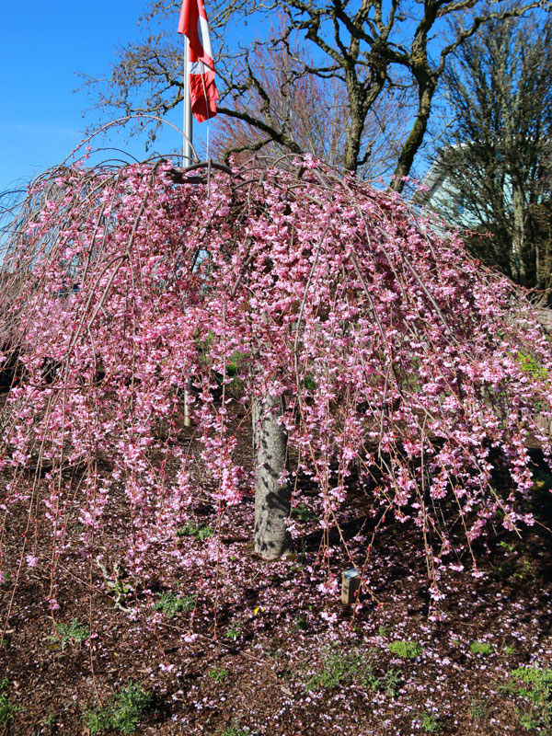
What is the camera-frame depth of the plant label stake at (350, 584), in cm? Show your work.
Opposite edges: (351, 568), (349, 604)
True size parallel to the image plane ≈ 20.8 cm
Size in the image = √((351 - 349)² + (604 - 568)²) = 36 px
Focal length ≈ 570 px
Distance = focal length · true size / size in the image = 570 · 20.8 / 36 = 329.3 cm
